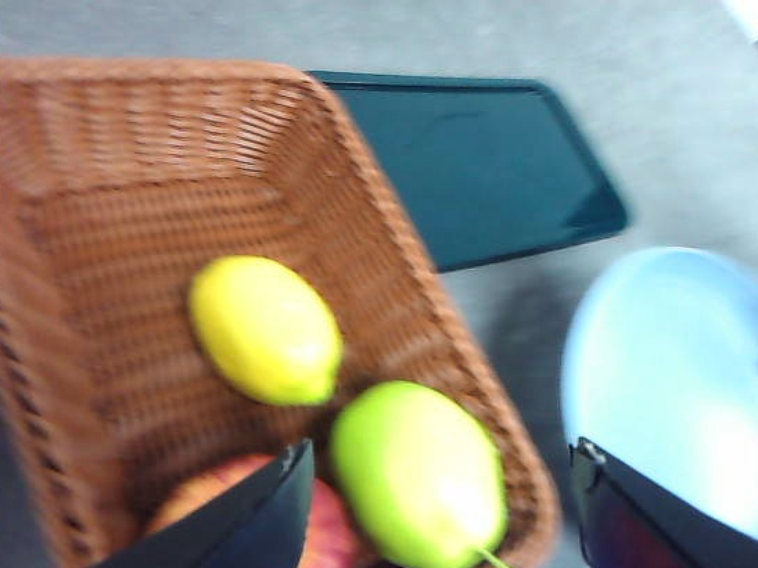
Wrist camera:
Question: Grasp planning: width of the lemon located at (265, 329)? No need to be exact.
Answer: 6 cm.

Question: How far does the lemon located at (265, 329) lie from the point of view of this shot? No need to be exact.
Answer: 28 cm.

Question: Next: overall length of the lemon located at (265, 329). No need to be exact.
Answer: 8 cm.

